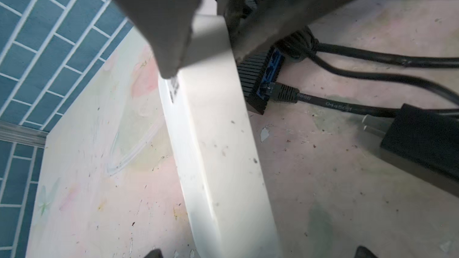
Question: left/right + up/down from the gripper's centerline to the plug @ (441, 149)
Roughly is fine.
Answer: 3 inches to the right and 2 inches up.

